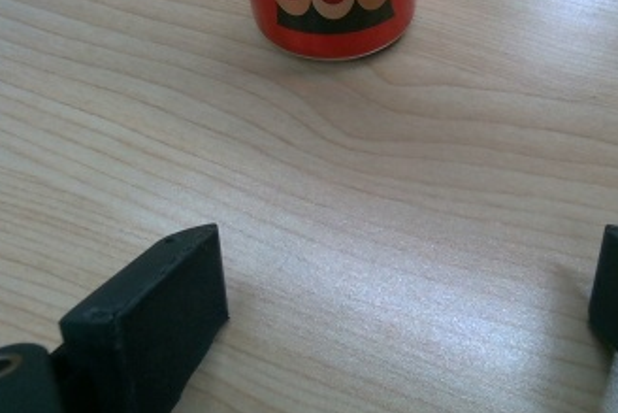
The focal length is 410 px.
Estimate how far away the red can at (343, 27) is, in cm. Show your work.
Physical span ≈ 4.7 cm
Endpoints: (260, 27), (406, 27)
Span in the image = 406 − 260 = 146 px
Depth = focal length × physical span / span in the image = 410 × 4.7 / 146 = 13.2 cm
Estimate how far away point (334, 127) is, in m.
0.126
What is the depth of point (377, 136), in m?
0.125
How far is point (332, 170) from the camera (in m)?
0.119
